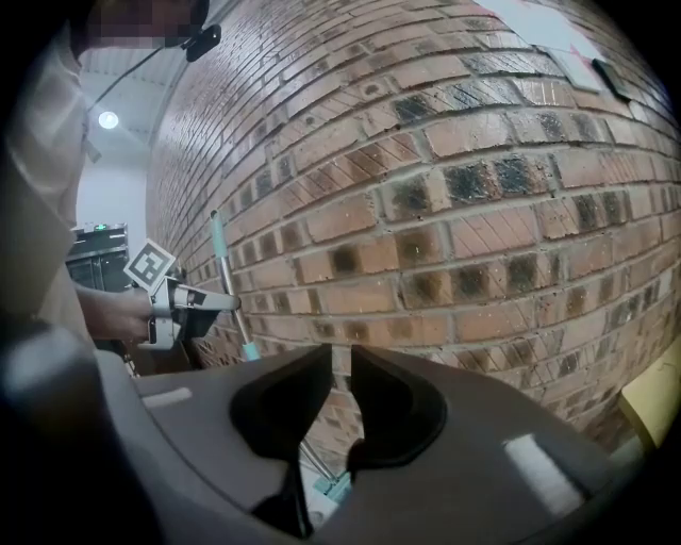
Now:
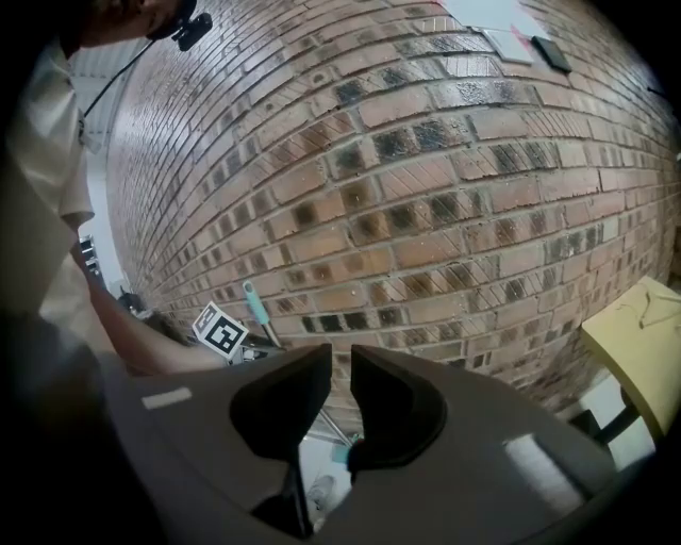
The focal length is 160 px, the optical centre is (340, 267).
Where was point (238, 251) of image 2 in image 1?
[260, 285]
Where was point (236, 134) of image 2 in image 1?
[269, 150]
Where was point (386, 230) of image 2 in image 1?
[449, 295]
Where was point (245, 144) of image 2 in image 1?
[278, 163]
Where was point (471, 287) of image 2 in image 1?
[529, 364]
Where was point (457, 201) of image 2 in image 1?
[536, 266]
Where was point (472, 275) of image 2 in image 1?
[534, 351]
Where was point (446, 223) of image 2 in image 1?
[521, 291]
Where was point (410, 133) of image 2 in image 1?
[490, 171]
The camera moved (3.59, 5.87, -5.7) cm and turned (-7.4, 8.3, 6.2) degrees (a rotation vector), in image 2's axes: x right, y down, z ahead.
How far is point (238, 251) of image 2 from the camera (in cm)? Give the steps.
Match in image 1: (260, 285)
Lens distortion: too large to triangulate
Estimated depth ≈ 36.5 cm
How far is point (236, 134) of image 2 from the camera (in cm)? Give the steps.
Match in image 1: (269, 150)
Lens distortion: too large to triangulate
Estimated depth ≈ 26.3 cm
